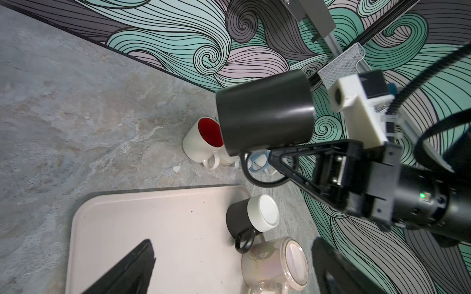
Q1. To close up the packing gap between the gripper and the red-lined white mug located at (203,143), which direction should the red-lined white mug located at (203,143) be pushed, as seen from the camera, left or right?
A1. Right

Q2. Suppose a depth sensor read the black mug located at (265,108) as exactly as far away as the handle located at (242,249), and the reading for the handle was accurate. Was the reading for the black mug located at (265,108) too low or too high?
A2. Too high

